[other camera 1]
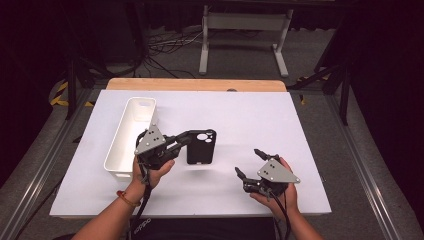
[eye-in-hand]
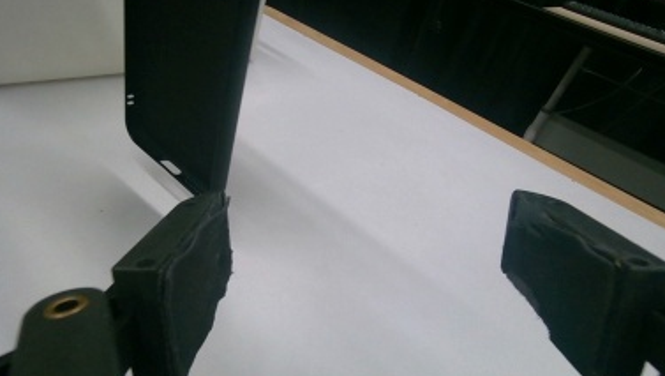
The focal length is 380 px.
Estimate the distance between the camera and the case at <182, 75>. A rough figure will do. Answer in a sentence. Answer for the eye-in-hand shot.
It's 19 centimetres away.

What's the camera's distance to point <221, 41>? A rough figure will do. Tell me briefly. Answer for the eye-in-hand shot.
16 centimetres or so.

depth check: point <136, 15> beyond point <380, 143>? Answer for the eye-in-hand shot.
No

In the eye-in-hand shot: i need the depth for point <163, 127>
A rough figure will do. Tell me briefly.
Approximately 21 centimetres.

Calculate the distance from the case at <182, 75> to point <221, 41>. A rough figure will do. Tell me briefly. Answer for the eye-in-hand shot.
About 4 centimetres.

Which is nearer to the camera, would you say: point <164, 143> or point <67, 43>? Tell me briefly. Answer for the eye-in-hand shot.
Point <164, 143>.

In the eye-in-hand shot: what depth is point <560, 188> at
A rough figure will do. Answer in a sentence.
Point <560, 188> sits about 39 centimetres away.

